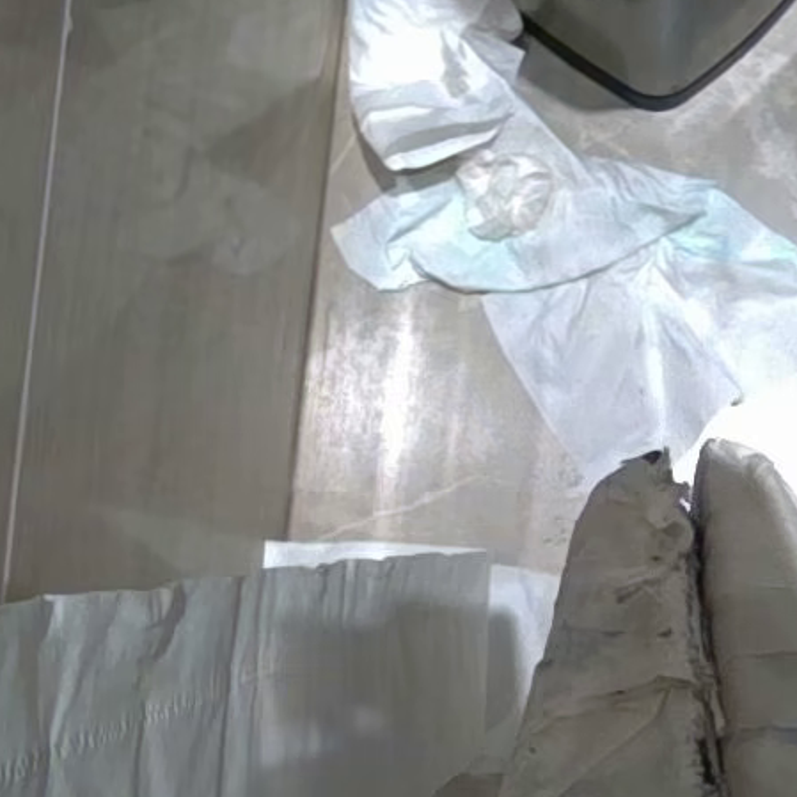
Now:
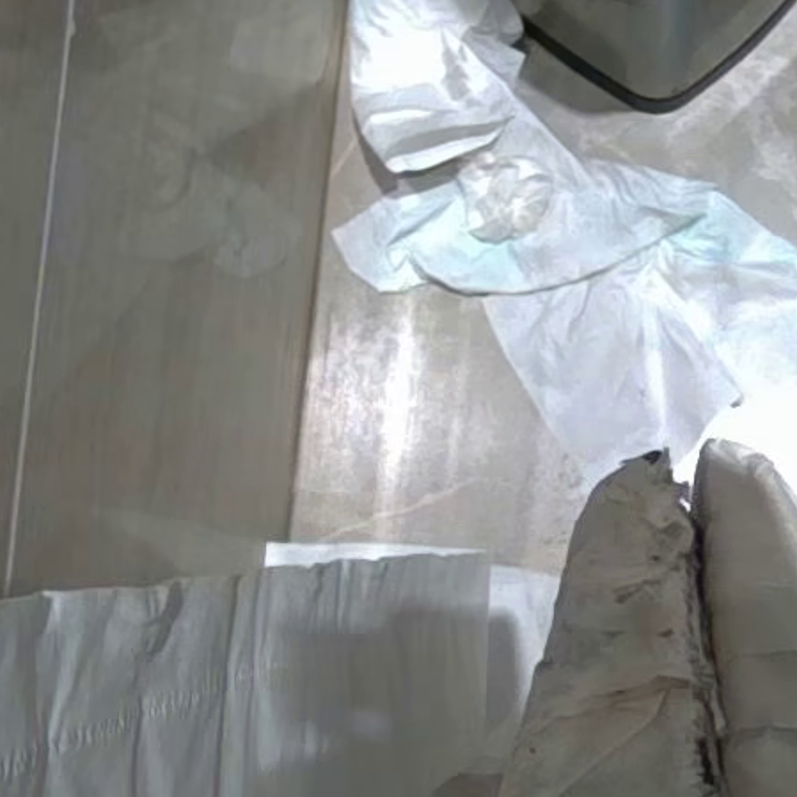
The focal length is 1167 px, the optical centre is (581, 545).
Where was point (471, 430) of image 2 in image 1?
[470, 428]
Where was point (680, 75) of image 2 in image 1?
[680, 72]
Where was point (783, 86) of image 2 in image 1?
[783, 83]
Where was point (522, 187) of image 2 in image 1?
[522, 185]
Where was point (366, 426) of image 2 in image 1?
[365, 425]
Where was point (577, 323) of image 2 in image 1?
[577, 322]
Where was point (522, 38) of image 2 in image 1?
[521, 35]
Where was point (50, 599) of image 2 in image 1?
[52, 603]
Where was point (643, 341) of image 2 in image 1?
[642, 339]
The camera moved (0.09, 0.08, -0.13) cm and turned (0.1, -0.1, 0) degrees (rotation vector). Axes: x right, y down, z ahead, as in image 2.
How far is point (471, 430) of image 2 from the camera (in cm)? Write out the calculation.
In image 1: (470, 428)
Lens distortion: small
Corrected for the turn = (470, 428) rotated by (-0.1, 0.1, 0) degrees = (472, 430)
Disparity in x = 472 - 471 = 1 px, too small to triangulate
Depth by eye ~ 62.8 cm
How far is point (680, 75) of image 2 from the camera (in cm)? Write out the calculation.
In image 1: (680, 72)
Lens distortion: small
Corrected for the turn = (680, 72) rotated by (-0.1, 0.1, 0) degrees = (682, 74)
Disparity in x = 682 - 680 = 2 px, too small to triangulate
Depth by eye ~ 60.4 cm
